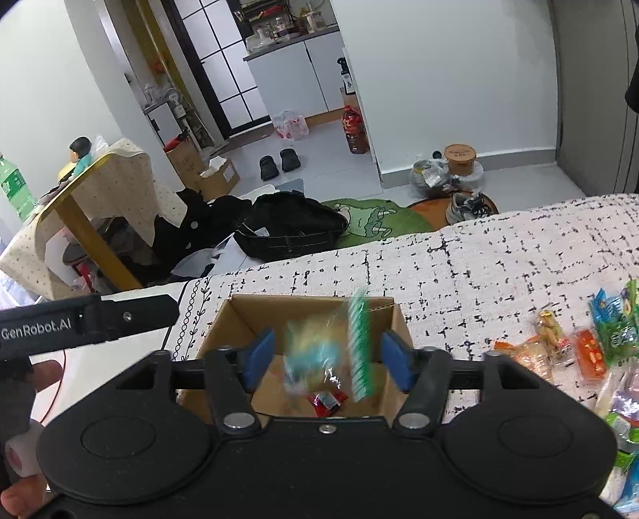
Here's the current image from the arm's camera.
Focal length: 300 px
Depth estimate for the bed at (499, 259), please. Give it in centimetres.
Roughly 30.5 cm from the viewpoint.
The spot at (349, 138) or the green-edged bun packet at (320, 351), farther from camera?
The spot at (349, 138), I'd say.
distance the green-edged bun packet at (320, 351) and the spot at (349, 138)
Give it in centimetres.
Around 164.8 cm.
Checking: how far is the bed at (499, 259) from the spot at (98, 369)? Give it in centimetres.
approx 65.3 cm
